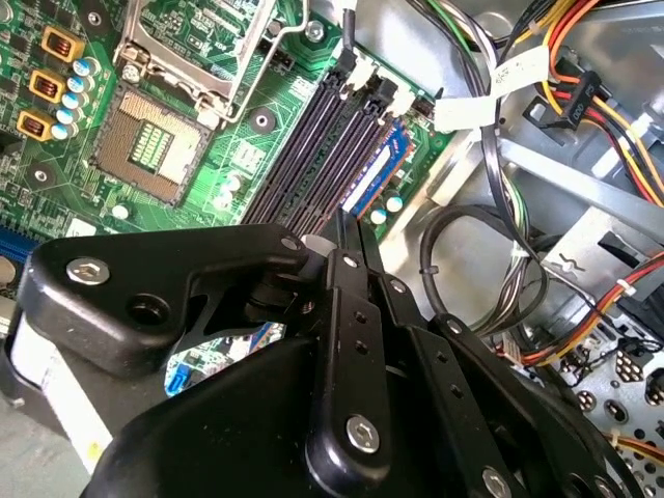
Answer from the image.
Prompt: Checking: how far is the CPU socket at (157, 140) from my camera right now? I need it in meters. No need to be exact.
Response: 0.19

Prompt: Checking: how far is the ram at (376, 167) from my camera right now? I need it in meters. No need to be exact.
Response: 0.19

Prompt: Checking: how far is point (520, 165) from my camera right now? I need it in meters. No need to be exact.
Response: 0.16

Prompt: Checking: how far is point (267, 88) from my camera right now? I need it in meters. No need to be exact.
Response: 0.18

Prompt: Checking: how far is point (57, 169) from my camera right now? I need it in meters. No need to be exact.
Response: 0.19

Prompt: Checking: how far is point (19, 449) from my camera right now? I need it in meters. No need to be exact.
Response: 0.21

